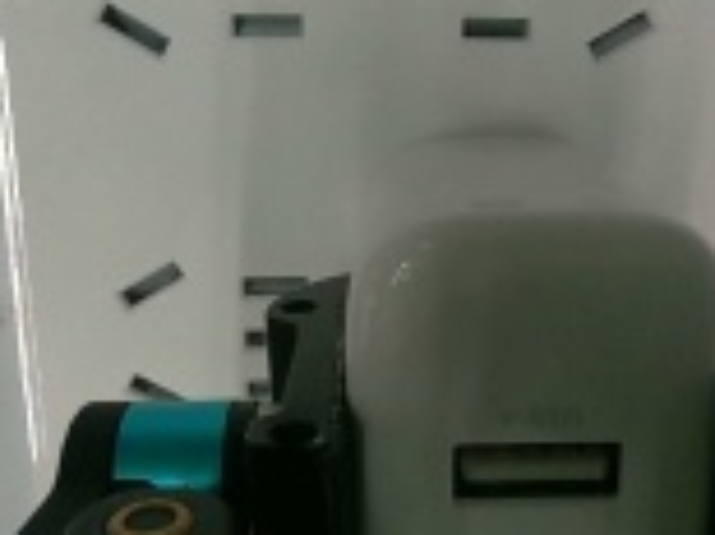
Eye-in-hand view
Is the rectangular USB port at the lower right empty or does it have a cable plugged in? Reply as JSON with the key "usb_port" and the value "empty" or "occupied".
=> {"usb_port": "empty"}
What's the camera's distance to the power strip at (375, 66)? Round it.
=> 0.12 m.
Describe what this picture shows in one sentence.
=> A rounded white charger with a USB port sits in front of a white surface with outlet-like slots, with black and teal gripper parts beside it at the lower left.
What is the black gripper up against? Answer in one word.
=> Charger
